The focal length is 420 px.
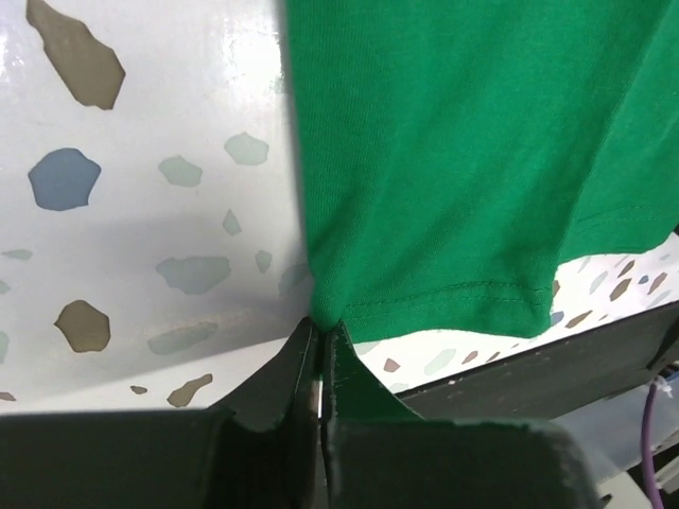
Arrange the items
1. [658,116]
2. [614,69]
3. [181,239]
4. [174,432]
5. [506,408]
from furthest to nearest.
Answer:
[506,408]
[658,116]
[614,69]
[181,239]
[174,432]

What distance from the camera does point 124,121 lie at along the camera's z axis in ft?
0.281

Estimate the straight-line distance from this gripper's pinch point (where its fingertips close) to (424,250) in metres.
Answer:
0.045

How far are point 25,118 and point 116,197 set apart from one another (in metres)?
0.022

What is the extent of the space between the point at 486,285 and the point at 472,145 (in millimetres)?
69

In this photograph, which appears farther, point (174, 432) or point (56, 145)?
point (56, 145)

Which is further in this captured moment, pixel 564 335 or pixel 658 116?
pixel 564 335

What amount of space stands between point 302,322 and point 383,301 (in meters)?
0.036

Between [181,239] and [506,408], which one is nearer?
[181,239]

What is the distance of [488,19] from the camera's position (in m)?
0.105

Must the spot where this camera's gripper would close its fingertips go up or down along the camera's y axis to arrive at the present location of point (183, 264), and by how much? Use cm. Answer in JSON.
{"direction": "up", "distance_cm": 2.3}

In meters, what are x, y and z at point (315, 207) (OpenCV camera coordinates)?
(-0.009, -0.014, 0.118)

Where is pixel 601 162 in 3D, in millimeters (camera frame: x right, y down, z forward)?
(99, -37, 159)

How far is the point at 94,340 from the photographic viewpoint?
4.62 inches

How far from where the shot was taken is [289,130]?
102 millimetres

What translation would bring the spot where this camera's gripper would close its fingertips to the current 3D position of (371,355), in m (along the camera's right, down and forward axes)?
(0.019, 0.019, 0.035)

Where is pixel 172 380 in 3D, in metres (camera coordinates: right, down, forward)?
(-0.060, 0.042, 0.141)

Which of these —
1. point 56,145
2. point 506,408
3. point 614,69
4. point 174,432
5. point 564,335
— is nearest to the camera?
point 174,432

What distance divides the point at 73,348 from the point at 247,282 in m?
0.052

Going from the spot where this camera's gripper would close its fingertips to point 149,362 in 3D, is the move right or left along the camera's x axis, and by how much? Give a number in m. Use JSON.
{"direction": "left", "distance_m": 0.055}

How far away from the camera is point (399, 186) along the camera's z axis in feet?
0.421

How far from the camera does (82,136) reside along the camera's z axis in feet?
0.276

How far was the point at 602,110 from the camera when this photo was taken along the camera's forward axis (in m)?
0.137

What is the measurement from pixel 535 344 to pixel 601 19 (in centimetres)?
18.1

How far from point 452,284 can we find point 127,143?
0.127m

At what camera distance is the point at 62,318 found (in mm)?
109

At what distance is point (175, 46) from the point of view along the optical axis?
8.1 centimetres
